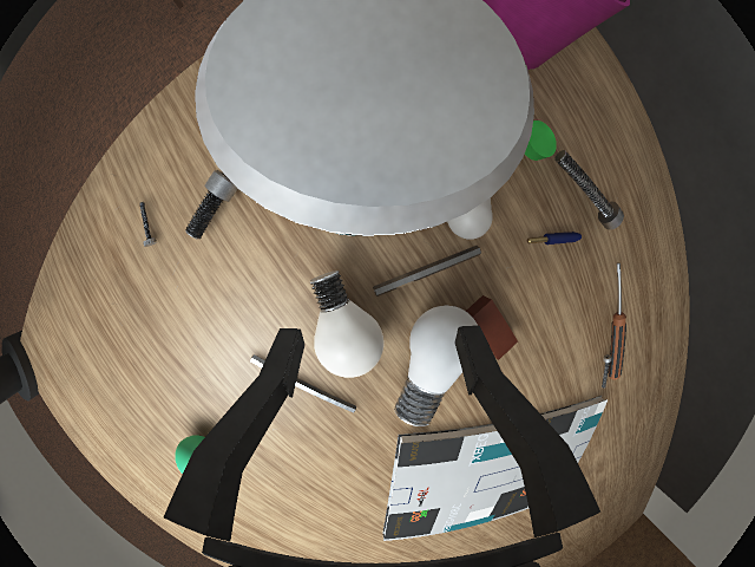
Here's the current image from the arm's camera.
The gripper's remaining advance to be level with the driver bit at [426, 271] is 5.0 cm.
The off-center distance of the bulb at [473, 221] from the gripper centerline is 5.0 cm to the right.
The gap from the gripper tips to the bolt at [210, 203] is around 11.8 cm.
The remaining forward travel before the fingers are even with the bulb at [343, 330] is 1.0 cm.
